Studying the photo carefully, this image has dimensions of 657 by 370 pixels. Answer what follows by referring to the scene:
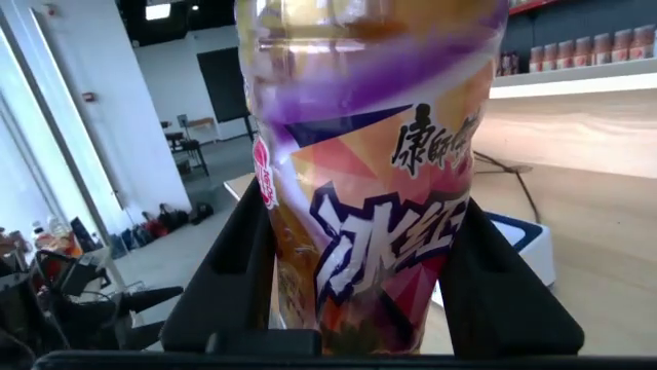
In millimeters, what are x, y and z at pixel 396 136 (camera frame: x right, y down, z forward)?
(15, -11, 69)

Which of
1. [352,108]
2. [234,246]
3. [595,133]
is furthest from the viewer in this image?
[595,133]

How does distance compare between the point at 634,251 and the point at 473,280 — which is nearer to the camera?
the point at 473,280

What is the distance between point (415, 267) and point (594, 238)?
0.467m

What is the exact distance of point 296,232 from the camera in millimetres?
86

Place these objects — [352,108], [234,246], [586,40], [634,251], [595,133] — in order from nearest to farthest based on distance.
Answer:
[352,108] < [234,246] < [634,251] < [595,133] < [586,40]

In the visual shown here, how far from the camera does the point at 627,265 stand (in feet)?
1.212

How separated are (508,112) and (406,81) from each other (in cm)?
76.4

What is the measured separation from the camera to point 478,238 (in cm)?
9.4

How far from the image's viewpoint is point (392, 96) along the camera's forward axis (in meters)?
0.065

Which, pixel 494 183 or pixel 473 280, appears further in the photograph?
pixel 494 183

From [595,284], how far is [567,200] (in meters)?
0.209

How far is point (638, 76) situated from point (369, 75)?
0.536 meters

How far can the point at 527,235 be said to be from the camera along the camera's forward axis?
0.355 m

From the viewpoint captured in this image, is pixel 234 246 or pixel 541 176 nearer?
pixel 234 246

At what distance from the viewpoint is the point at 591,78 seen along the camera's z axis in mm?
479

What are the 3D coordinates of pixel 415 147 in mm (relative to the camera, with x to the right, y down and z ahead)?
(19, -8, 71)

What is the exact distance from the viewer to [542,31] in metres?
1.999

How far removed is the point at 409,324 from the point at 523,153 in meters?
0.743

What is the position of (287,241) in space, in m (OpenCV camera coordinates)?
(-0.010, 0.014, 0.090)

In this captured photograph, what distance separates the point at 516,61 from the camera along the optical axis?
6.668 feet

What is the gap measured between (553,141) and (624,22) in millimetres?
1653

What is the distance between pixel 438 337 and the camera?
0.343 meters
